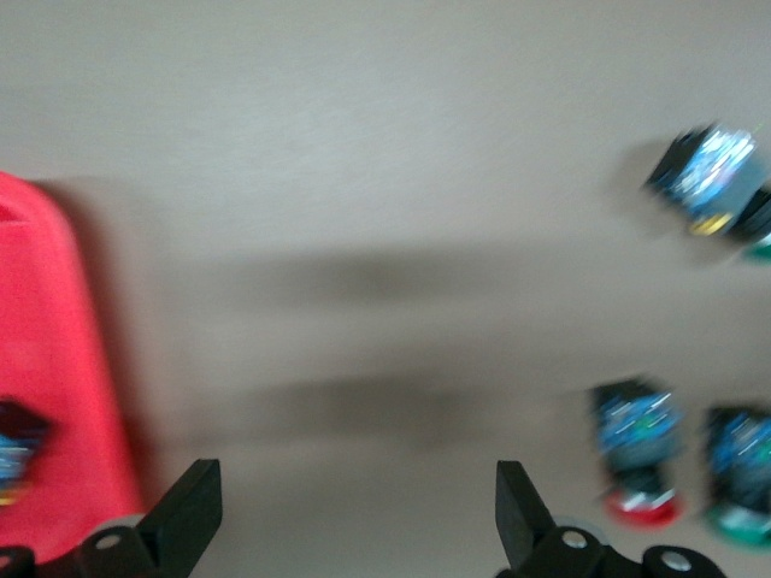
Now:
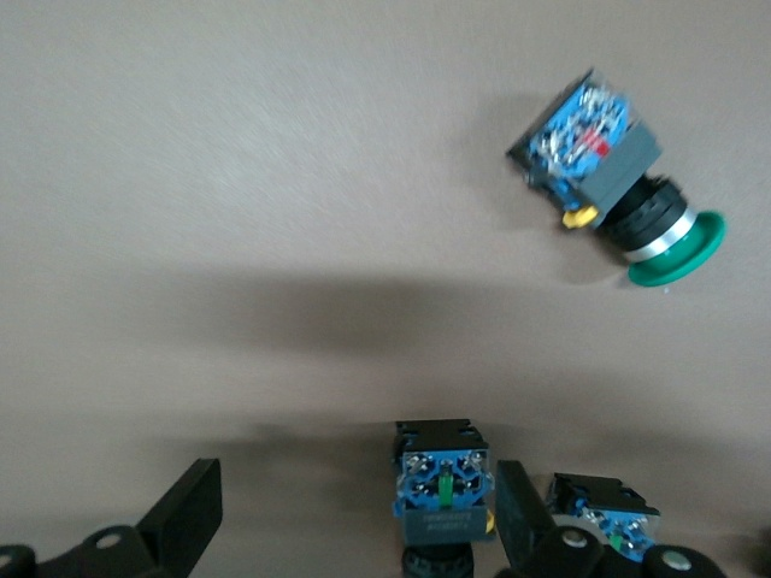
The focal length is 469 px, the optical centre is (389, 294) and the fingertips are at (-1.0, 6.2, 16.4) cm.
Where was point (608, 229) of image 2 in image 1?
[731, 232]
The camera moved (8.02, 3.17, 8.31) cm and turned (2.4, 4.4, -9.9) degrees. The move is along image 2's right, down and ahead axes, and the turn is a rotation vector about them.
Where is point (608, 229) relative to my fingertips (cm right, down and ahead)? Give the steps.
Match in image 1: (731, 232)
Lens distortion: small
With the camera's turn undone = (731, 232) rotated by (-2.4, -4.4, 9.9) degrees = (682, 308)
Parallax in y = 308 - 229 = 79 px
Pixels from centre = 308 - 294 = 14 px
Depth = (focal length × move down - pixels from centre × move ahead) / parallax = (469 × 3.17 - 14 × 8.31) / 79 = (1486.73 - 116.34) / 79 = 1370.39 / 79 = 17.3 cm
Right of the camera = (x - centre x) × depth / focal length = (608 - 389) × 17.3 / 469 = 8.1 cm
Down from the camera = (y - centre y) × depth / focal length = (229 - 294) × 17.3 / 469 = -2.4 cm
Offset = (right, down, depth) - fingertips = (8.1, -2.4, 17.3) - (-1.0, 6.2, 16.4) = (9.1, -8.6, 0.9) cm
Would closing now pinch that exact spot? no
